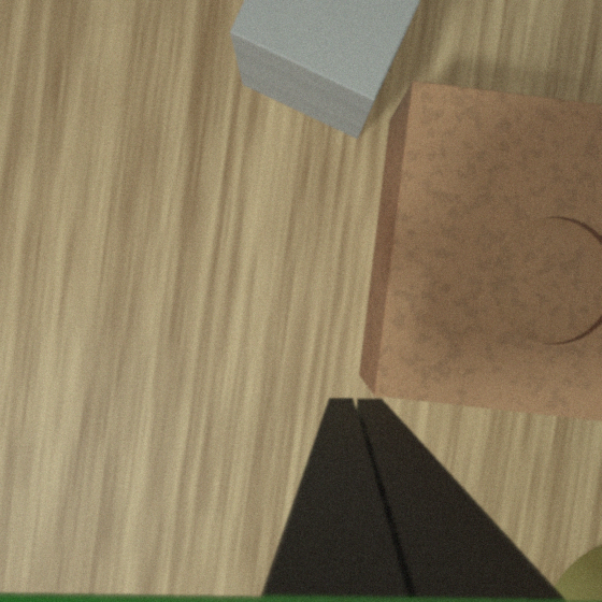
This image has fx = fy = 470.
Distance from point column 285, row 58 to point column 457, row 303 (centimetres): 9 cm
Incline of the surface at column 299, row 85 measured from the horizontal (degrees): 90°
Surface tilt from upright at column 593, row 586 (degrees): 6°
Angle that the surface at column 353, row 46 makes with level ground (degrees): 0°
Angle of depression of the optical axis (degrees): 88°
